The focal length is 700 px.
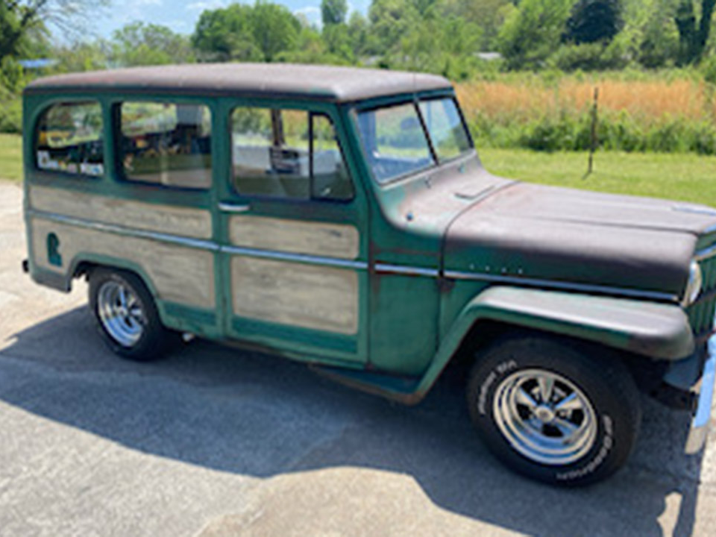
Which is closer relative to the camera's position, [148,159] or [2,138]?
[148,159]

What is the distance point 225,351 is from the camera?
5593 mm

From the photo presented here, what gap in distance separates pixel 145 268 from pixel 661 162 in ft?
36.1

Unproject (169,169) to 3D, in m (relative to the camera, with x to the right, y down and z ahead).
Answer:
(-1.29, -0.68, 4.82)

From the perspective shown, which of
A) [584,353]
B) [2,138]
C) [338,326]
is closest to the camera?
[584,353]

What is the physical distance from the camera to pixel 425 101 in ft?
15.8

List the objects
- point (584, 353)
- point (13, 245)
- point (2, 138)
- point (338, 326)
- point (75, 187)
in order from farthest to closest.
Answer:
1. point (2, 138)
2. point (13, 245)
3. point (75, 187)
4. point (338, 326)
5. point (584, 353)

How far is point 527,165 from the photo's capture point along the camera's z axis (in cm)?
1345

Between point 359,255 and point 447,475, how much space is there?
52.4 inches

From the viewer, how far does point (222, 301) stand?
4694 millimetres

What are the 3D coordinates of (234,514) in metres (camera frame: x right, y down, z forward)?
(-0.63, 1.26, 3.58)

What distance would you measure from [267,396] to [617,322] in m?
2.45

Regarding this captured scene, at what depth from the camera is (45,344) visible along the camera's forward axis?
580 cm

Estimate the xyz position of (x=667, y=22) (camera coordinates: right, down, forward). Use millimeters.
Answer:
(33846, -26840, 76517)

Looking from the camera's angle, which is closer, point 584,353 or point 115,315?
point 584,353

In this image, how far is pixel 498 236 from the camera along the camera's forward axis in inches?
152

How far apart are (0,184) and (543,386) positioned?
39.5 ft

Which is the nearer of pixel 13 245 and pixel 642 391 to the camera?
pixel 642 391

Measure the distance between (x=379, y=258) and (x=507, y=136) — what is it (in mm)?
12971

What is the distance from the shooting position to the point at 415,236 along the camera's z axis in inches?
156

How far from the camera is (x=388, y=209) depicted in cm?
403

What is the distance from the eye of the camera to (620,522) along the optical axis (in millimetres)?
3447

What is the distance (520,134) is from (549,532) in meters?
13.6
